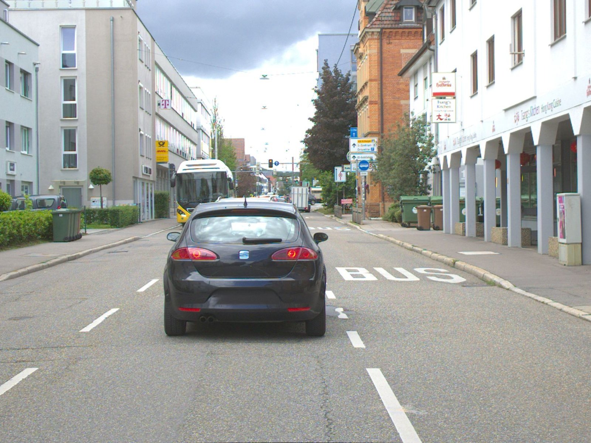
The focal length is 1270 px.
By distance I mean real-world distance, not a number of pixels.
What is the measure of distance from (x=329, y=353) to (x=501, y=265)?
43.7 ft

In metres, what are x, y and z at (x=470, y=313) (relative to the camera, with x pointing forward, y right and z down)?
(16.44, 2.27, 1.19)

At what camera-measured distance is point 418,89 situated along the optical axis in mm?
77935

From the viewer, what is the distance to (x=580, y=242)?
24679mm

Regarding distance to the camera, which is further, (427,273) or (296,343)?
(427,273)

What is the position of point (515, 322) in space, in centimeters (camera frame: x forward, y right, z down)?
(1542, 267, 122)

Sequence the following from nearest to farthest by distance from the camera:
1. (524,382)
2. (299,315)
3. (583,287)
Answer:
(524,382)
(299,315)
(583,287)

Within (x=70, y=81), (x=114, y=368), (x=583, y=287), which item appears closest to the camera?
(x=114, y=368)

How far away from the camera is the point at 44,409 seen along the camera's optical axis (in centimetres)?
907

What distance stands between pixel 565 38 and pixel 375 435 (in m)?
20.8

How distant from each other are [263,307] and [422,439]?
4.78 meters

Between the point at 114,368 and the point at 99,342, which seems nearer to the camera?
the point at 114,368

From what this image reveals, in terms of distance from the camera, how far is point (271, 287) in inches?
497

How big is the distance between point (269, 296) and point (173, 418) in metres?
4.14

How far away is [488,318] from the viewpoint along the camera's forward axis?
15.9m

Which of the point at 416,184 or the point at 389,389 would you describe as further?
the point at 416,184

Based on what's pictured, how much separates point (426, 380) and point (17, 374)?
3.56 m

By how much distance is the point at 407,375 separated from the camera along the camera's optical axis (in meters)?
10.7

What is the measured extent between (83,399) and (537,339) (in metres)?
5.83

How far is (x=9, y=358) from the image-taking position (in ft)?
39.8

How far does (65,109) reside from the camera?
69580 millimetres

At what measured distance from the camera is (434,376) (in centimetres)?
1077

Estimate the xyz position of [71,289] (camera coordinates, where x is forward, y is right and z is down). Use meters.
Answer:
(20.86, -3.70, 1.12)
